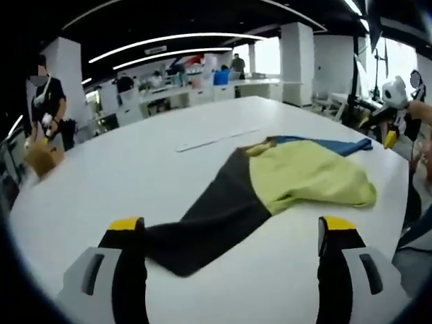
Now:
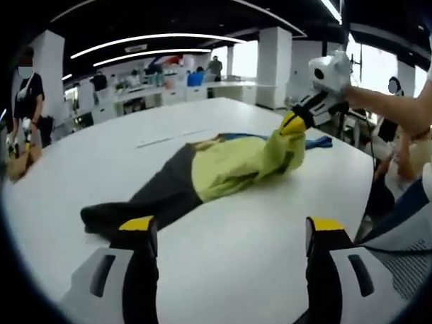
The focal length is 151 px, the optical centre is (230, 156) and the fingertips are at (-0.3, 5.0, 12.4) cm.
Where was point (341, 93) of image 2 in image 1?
[402, 108]
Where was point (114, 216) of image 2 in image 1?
[163, 237]
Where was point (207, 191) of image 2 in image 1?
[275, 201]
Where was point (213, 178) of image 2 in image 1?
[278, 187]
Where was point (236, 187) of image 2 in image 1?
[304, 196]
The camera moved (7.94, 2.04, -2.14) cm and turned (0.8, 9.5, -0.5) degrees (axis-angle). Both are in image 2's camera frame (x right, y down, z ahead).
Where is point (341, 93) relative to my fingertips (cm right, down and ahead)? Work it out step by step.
In image 1: (402, 108)
Lens distortion: too large to triangulate
Depth: about 19.6 cm
Right of the camera: about 19.8 cm
Down from the camera: about -11.3 cm
Offset = (right, down, depth) - fingertips = (19.8, -11.3, 19.6) - (-0.3, 5.0, 12.4) = (20.1, -16.3, 7.2) cm
If I closed now, would that point be between the fingertips? no
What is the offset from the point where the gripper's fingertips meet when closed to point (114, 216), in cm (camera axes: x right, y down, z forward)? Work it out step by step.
In image 1: (163, 237)
Lens distortion: too large to triangulate
Depth: about 17.8 cm
Right of the camera: about -19.2 cm
Down from the camera: about 9.9 cm
Offset = (right, down, depth) - fingertips = (-19.2, 9.9, 17.8) - (-0.3, 5.0, 12.4) = (-18.9, 4.9, 5.4) cm
If I closed now, would that point be between the fingertips? no
